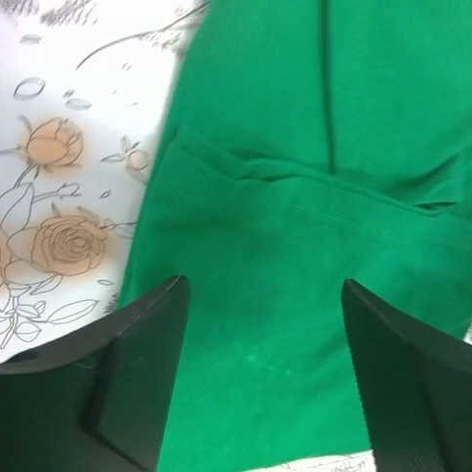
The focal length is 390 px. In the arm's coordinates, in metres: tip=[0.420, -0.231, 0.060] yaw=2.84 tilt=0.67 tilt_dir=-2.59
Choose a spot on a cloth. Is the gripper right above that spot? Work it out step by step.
Cloth: pixel (359, 140)
Where the gripper would land: (227, 253)
Offset right in the image ≈ 0.067 m
Offset up in the image ≈ 0.048 m
Image right, in the arm's axes = (cos(yaw), sin(yaw)) = (cos(2.84), sin(2.84)) = (-0.955, 0.297)
Image up, in the arm's axes = (-sin(yaw), cos(yaw)) = (-0.297, -0.955)
Move = offset right · image right + offset up · image up = 0.067 · (-0.955, 0.297) + 0.048 · (-0.297, -0.955) = (-0.078, -0.026) m
Target = tip + move = (0.420, -0.231) + (-0.078, -0.026) = (0.342, -0.257) m
Distance to move = √((-0.078)² + (-0.026)²) = 0.082 m
Lined up (within 0.02 m)? 0.082 ≥ 0.02, so no
